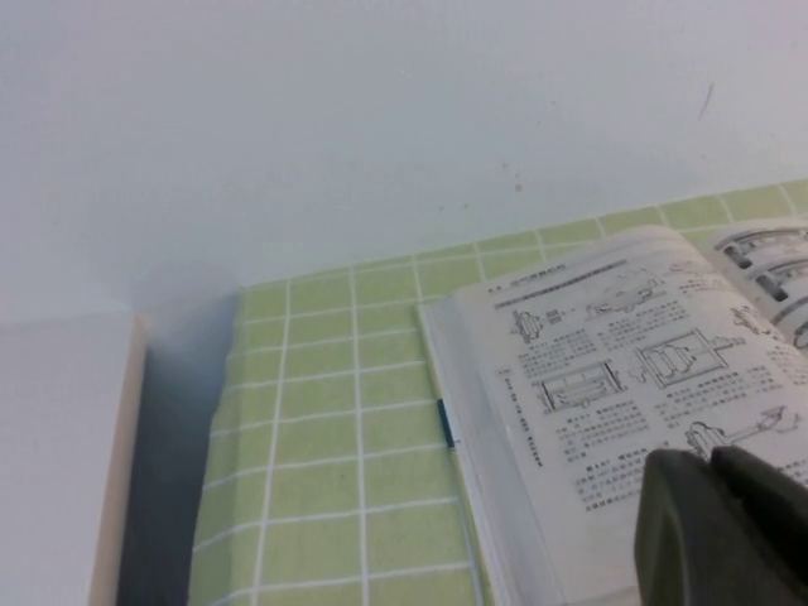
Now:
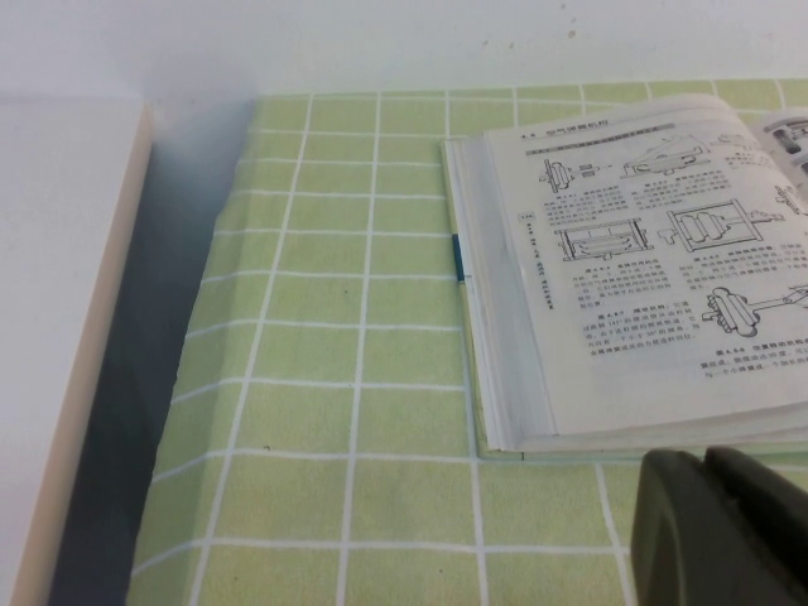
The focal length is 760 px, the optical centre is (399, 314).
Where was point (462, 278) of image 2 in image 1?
[452, 444]
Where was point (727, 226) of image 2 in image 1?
[693, 357]
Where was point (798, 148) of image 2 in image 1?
[749, 262]
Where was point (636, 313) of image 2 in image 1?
[622, 460]
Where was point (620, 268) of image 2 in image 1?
[599, 414]
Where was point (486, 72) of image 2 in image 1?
[447, 232]
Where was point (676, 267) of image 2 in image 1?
[651, 405]
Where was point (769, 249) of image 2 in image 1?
[736, 375]
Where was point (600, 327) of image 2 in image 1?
[590, 480]
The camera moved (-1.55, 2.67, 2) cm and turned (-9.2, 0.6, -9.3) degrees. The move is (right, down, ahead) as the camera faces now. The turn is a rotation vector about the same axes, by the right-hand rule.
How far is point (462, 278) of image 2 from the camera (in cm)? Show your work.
In image 1: (452, 444)
Lens distortion: small
Corrected for the turn = (452, 444) rotated by (9.2, -0.6, 9.3) degrees = (432, 327)
Disparity in y = 327 − 278 = 49 px
Pixels from centre = 327 − 314 = 13 px
Depth = (focal length × move down − pixels from centre × move ahead) / disparity = (760 × 2.67 − 13 × 2) / 49 = (2029.2 − 26) / 49 = 2003.2 / 49 = 40.9 cm
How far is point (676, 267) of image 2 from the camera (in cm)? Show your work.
In image 1: (651, 405)
Lens distortion: small
Corrected for the turn = (651, 405) rotated by (9.2, -0.6, 9.3) degrees = (632, 321)
Disparity in y = 321 − 267 = 54 px
Pixels from centre = 321 − 314 = 7 px
Depth = (focal length × move down − pixels from centre × move ahead) / disparity = (760 × 2.67 − 7 × 2) / 54 = (2029.2 − 14) / 54 = 2015.2 / 54 = 37.3 cm
